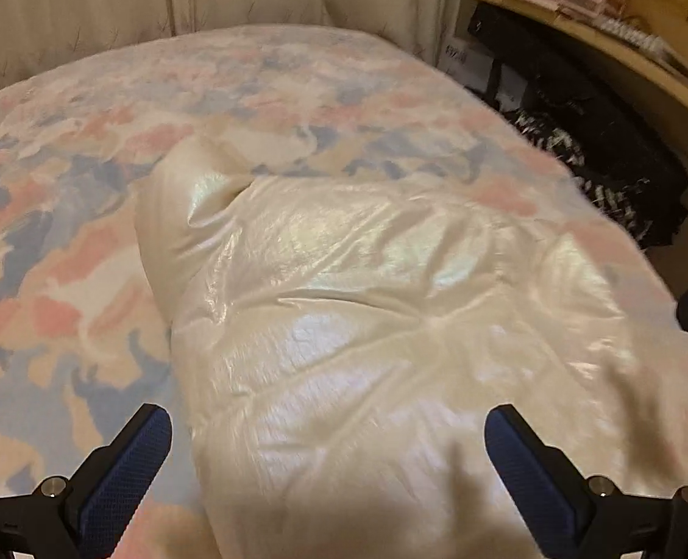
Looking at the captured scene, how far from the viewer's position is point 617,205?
0.786m

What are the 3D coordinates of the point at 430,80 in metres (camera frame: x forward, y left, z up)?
(0.822, -0.214, 0.492)

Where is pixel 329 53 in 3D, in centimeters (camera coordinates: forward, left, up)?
(89.4, 3.6, 61.7)

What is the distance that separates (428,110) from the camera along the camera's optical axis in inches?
27.61

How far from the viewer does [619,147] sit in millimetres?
734

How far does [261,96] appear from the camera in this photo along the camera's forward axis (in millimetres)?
680

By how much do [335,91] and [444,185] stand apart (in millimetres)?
360

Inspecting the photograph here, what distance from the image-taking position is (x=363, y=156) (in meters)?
0.560

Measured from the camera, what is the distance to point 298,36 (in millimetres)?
997

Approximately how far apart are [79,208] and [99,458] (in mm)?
448

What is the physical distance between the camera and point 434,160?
570mm

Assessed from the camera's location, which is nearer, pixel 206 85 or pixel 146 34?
pixel 206 85

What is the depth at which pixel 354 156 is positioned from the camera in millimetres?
559

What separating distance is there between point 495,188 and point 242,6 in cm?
120.2

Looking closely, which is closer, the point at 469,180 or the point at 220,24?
the point at 469,180

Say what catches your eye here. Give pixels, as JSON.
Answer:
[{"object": "shiny cream puffer jacket", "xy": [400, 373]}]

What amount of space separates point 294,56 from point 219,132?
1.456 ft

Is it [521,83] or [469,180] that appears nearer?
[469,180]
